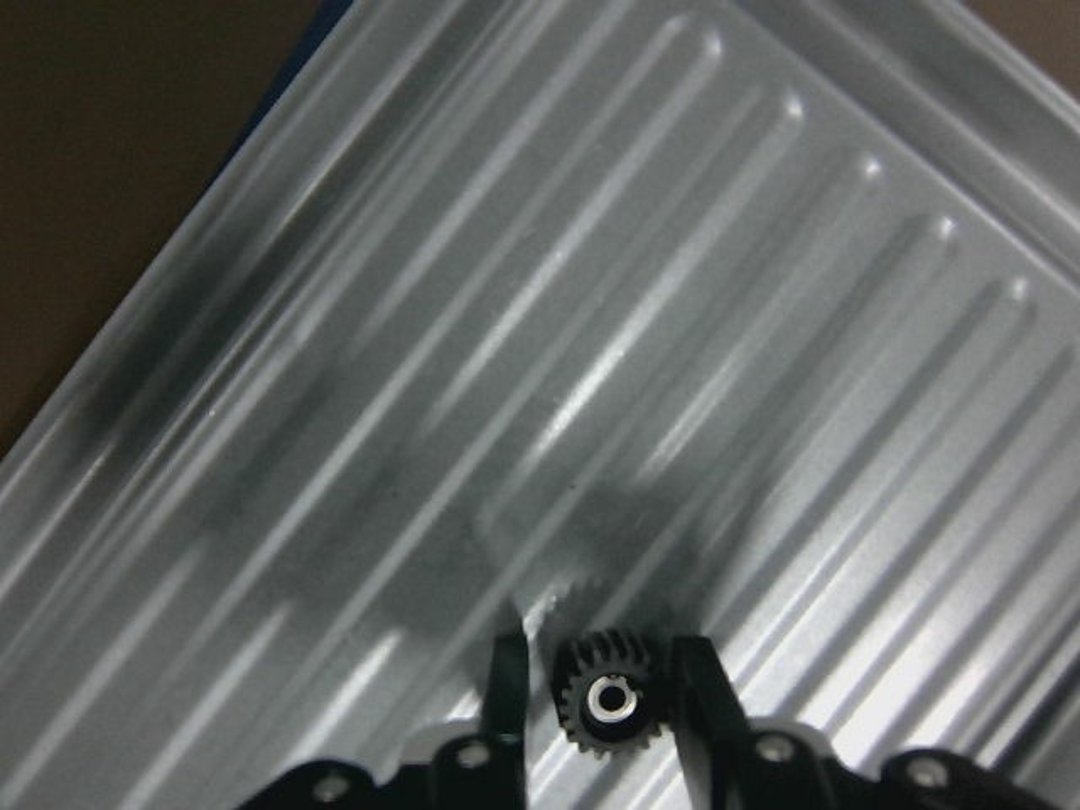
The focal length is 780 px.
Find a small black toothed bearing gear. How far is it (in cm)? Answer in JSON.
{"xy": [604, 679], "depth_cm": 14.6}
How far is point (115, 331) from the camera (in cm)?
14.8
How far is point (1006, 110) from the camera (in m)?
0.146
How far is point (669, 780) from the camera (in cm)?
15.6
